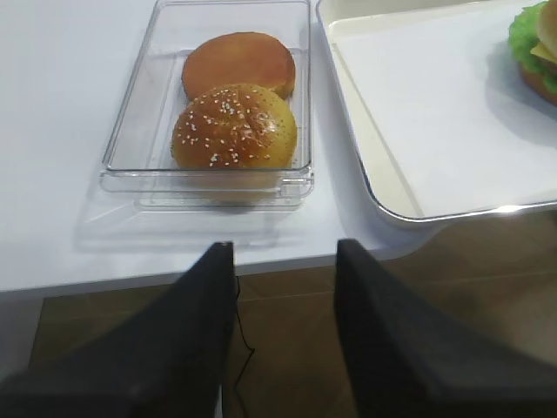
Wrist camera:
the sesame bun seen at (x=232, y=126) sideways correction:
1.2 inches to the left
fingertip plane to the sesame bun seen at (x=232, y=126):
7.3 inches
